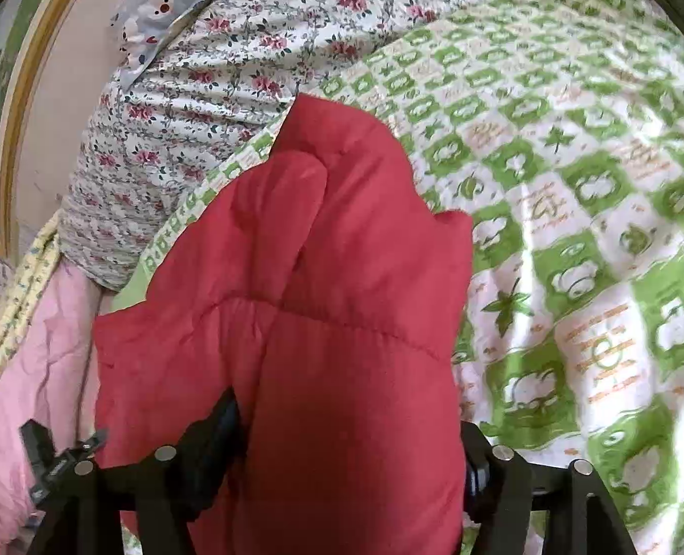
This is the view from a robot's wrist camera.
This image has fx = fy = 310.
50 mm: is the spot at pixel column 433, row 451 farther than that from the camera? Write 1 for yes and 0 for no.
1
How far from the spot at pixel column 453, row 202 is the spot at pixel column 183, row 215, in mm? Leave out the unit.
580
What depth does the camera see the spot at pixel column 453, row 202 at, in mm? Leave out the unit.
198
Tell me how far into the scene the spot at pixel column 421, row 338 sits, measured from the camera. I need it in mm. Leave out the unit.
87
If you measured straight from the spot at pixel column 501, row 297 to the spot at pixel column 388, row 391 with a ruler, what would you get, in mm? Leave out the unit.
95
For this image, determine the depth of the spot at pixel column 388, row 391. I need it in mm. Leave out the unit.
76
